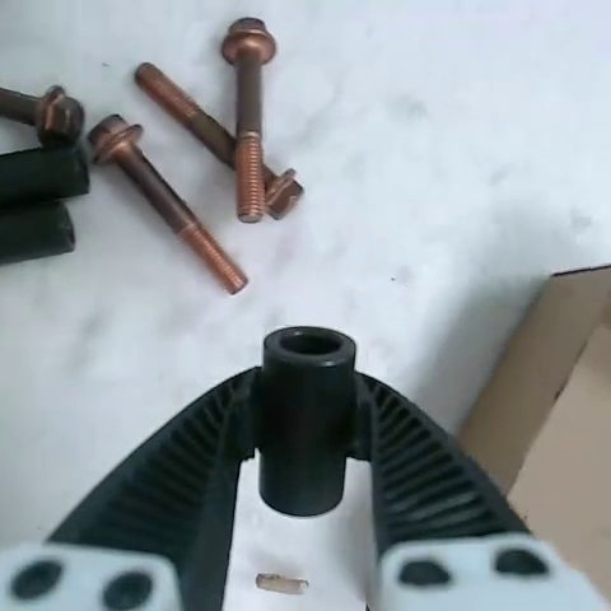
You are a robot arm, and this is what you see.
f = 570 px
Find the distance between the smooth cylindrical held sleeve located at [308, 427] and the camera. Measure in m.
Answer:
About 0.117m.
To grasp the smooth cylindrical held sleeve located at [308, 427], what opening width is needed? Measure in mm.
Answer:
About 20mm.
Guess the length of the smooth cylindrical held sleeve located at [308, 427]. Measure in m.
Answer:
About 0.041m.
